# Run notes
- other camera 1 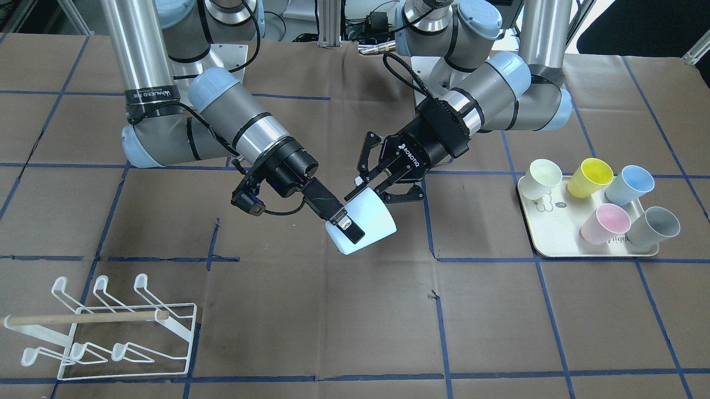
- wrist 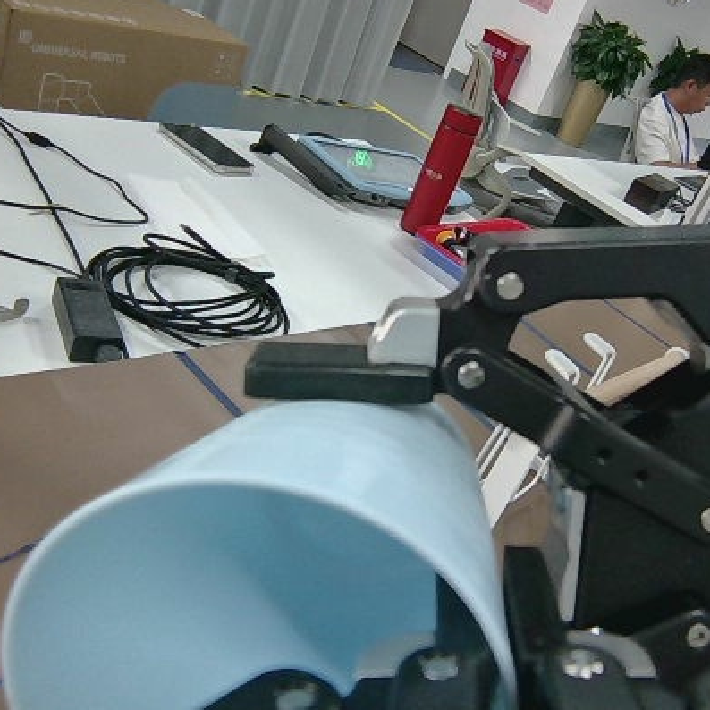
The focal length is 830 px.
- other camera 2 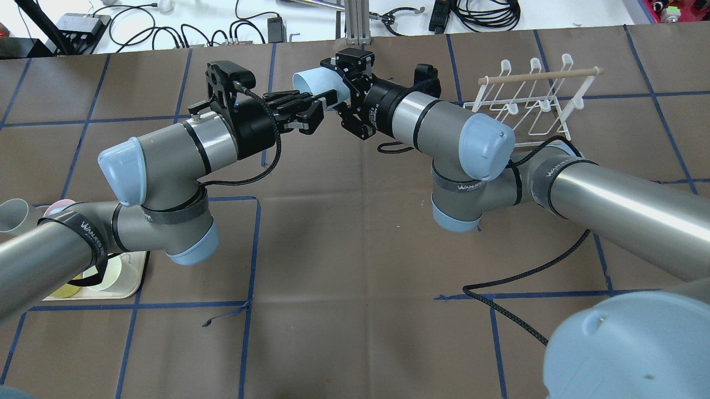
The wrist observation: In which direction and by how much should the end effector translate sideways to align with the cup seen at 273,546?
Left: 4.9 cm.

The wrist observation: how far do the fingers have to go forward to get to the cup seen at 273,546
2.1 cm.

